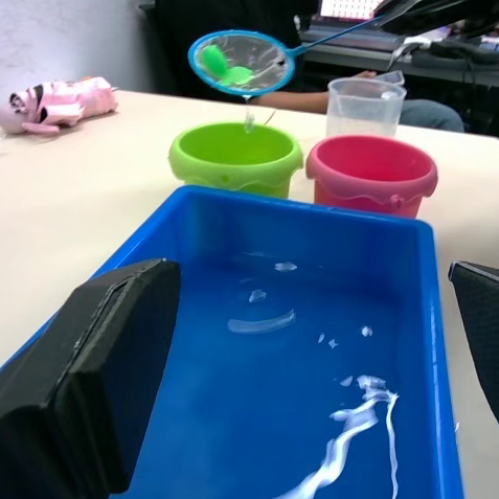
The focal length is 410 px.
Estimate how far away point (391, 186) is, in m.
0.352
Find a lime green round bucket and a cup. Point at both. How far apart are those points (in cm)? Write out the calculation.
Lime green round bucket: pixel (253, 167), depth ≈ 36.1 cm
Cup: pixel (364, 105), depth ≈ 53.3 cm
Offset across the image ≈ 17.1 cm
Depth offset = 53.3 - 36.1 = 17.2 cm
Total distance = √(offset across the image² + depth offset²) = √(17.1² + 17.2²) = 24.3 cm
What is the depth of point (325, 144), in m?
0.416
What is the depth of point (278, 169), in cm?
36.9
